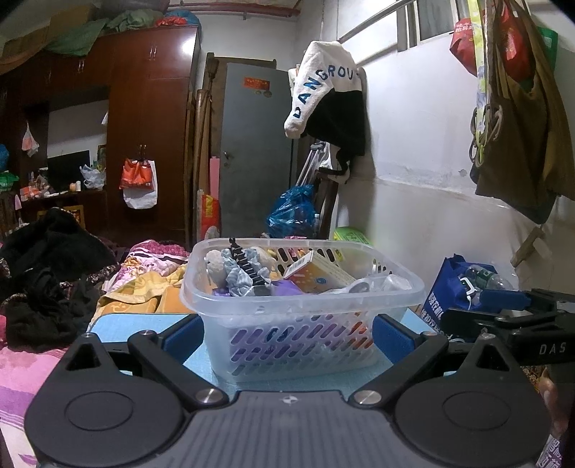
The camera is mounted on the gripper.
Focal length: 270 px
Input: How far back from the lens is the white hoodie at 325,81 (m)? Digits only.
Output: 1.13
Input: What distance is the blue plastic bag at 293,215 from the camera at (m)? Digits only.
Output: 1.72
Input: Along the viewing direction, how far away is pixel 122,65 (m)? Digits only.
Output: 1.65
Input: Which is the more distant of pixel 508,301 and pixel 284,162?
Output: pixel 284,162
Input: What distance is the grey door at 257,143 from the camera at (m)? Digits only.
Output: 2.59
